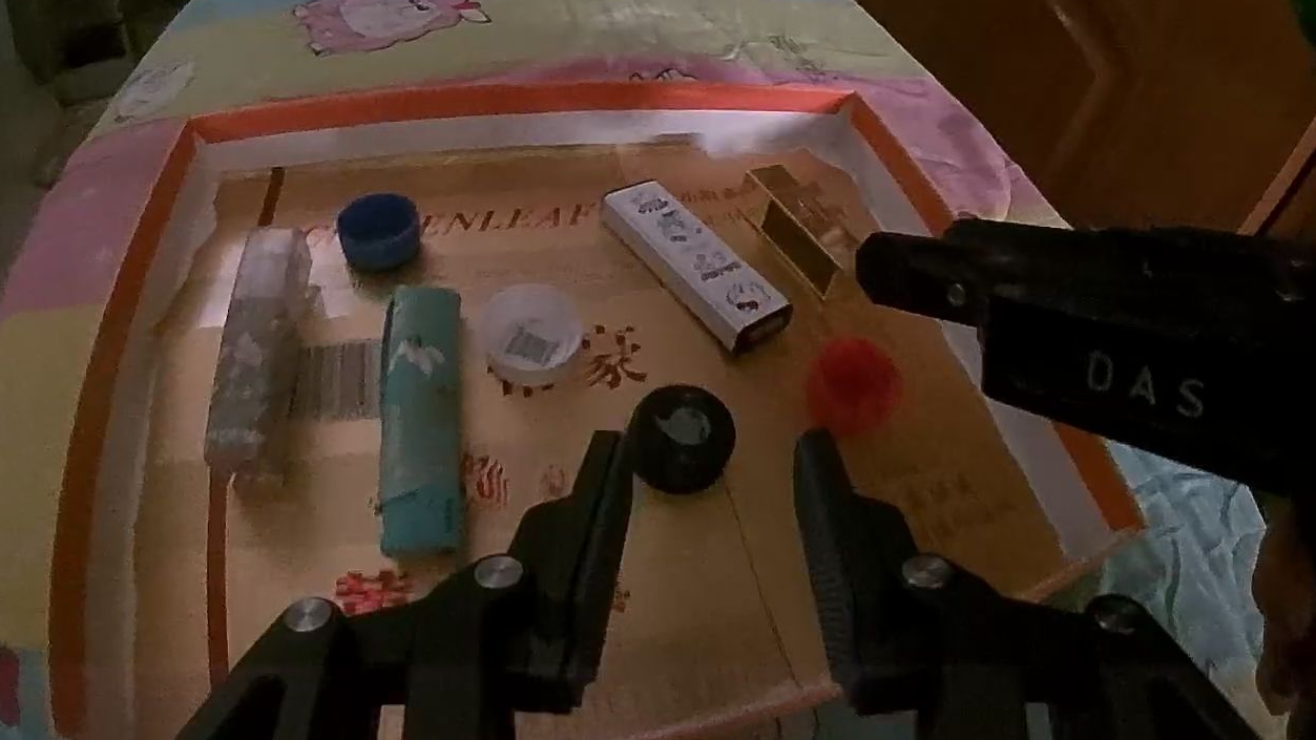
If a cloth is pulled across the picture starting from the right edge, which gets covered first: the black cap located at (681,437) or the grey packet located at (255,358)?

The black cap.

Counting objects from the left edge of the photo, would the teal tube located at (423,416) be counted before the black cap located at (681,437)?

Yes.

To slide the grey packet located at (255,358) to the nearest side edge of the photo, which way should it move, right or left?

Left.

